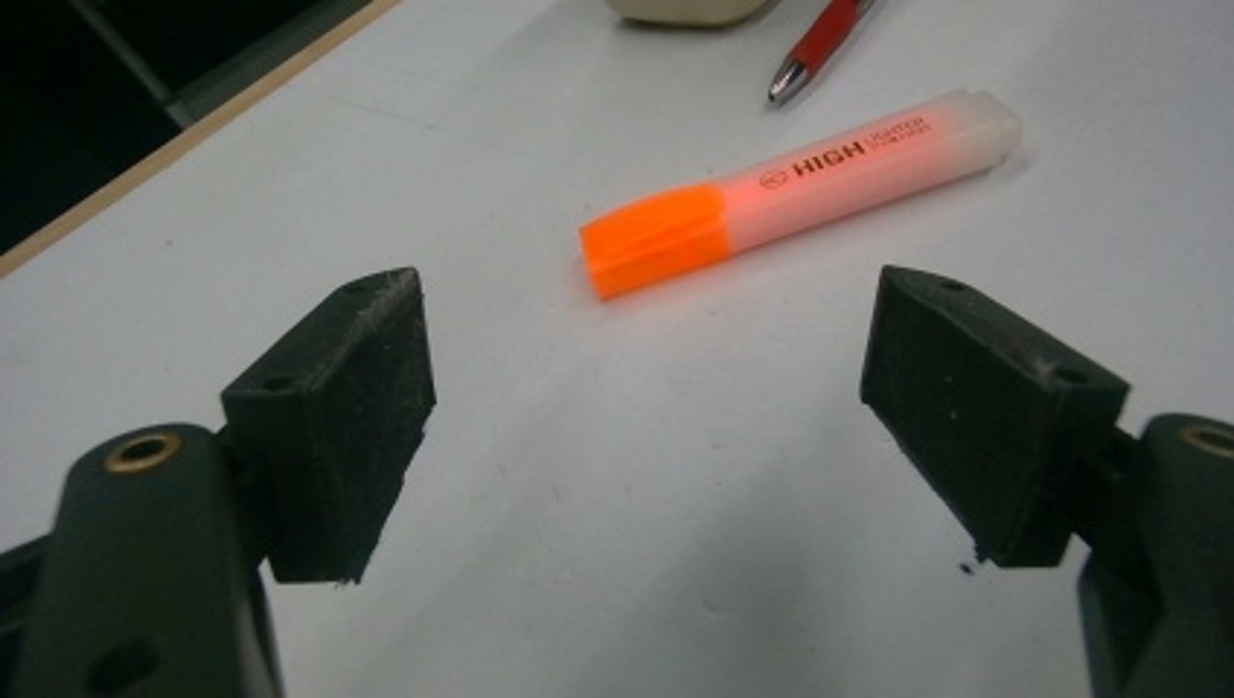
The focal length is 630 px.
how long is the highlighter at (798,190) 119 millimetres end to end.
Looking at the picture, what's the actual width of the highlighter at (798,190)? Around 22 millimetres, I'd say.
What depth does the camera see the highlighter at (798,190) at? Its depth is about 170 millimetres.
